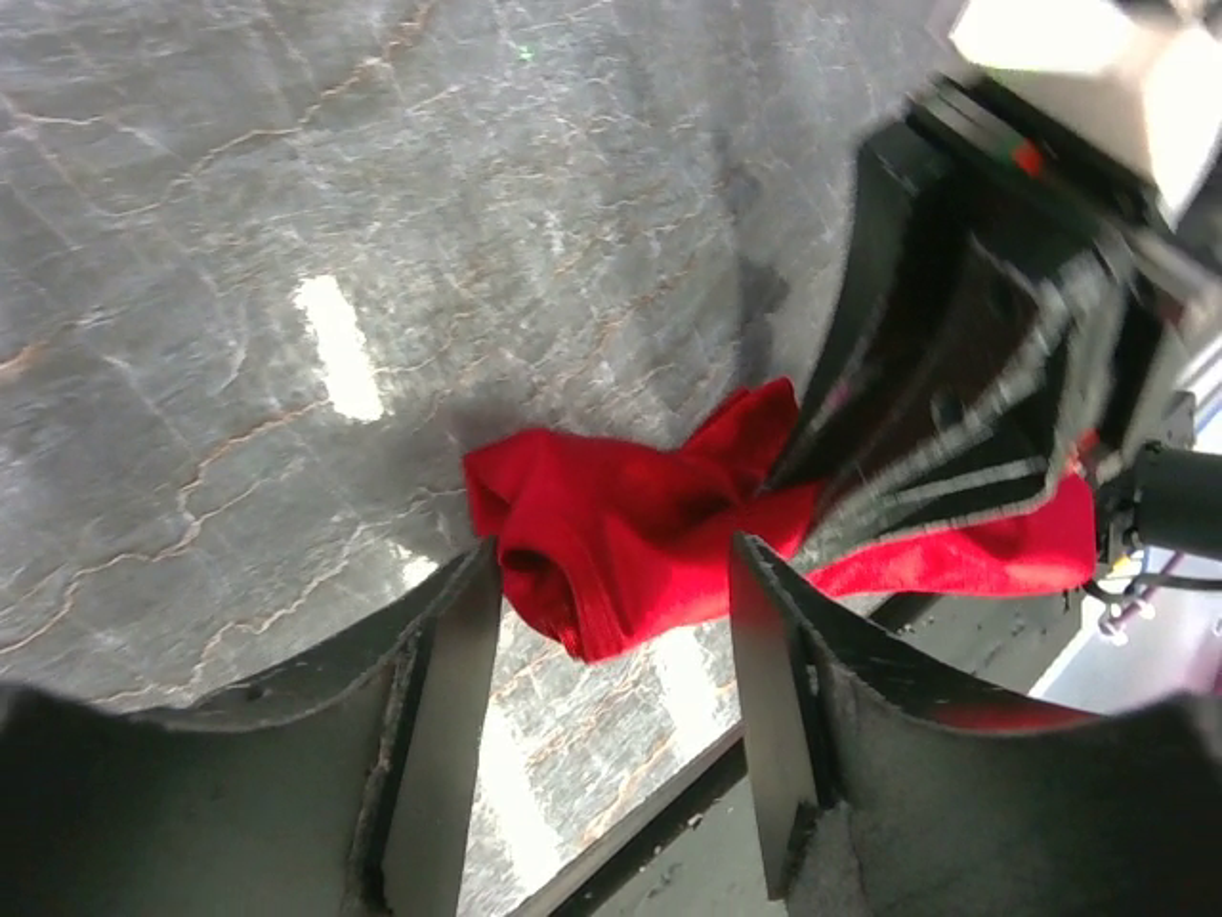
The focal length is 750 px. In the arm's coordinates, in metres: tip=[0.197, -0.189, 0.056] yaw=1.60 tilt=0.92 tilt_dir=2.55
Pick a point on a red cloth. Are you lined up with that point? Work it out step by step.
Red cloth: at (613, 530)
Where the gripper would land, going straight down: (566, 536)
Gap right in the picture ≈ 0.014 m
Gap up in the picture ≈ -0.001 m
Picture right, in the arm's axes = (cos(yaw), sin(yaw)) = (cos(1.60), sin(1.60)) = (-0.029, 1.000)
Picture up, in the arm's axes = (-sin(yaw), cos(yaw)) = (-1.000, -0.029)
Move = gap right · picture right + gap up · picture up = 0.014 · (-0.029, 1.000) + (-0.001) · (-1.000, -0.029) = (0.001, 0.014) m
Goal = tip + move = (0.197, -0.189) + (0.001, 0.014) = (0.198, -0.175) m
Distance to move = √(0.001² + 0.014²) = 0.014 m
Lined up (within 0.02 m)? 0.014 < 0.02, so yes
